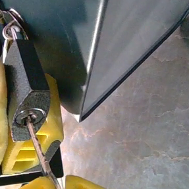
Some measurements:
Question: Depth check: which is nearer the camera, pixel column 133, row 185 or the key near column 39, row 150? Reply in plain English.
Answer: I'd say the key near column 39, row 150.

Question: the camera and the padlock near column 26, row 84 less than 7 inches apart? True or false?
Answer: true

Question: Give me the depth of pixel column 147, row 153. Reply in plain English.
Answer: Maybe 9.4 inches.

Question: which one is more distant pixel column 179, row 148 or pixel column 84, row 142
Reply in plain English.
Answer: Pixel column 84, row 142, by depth.

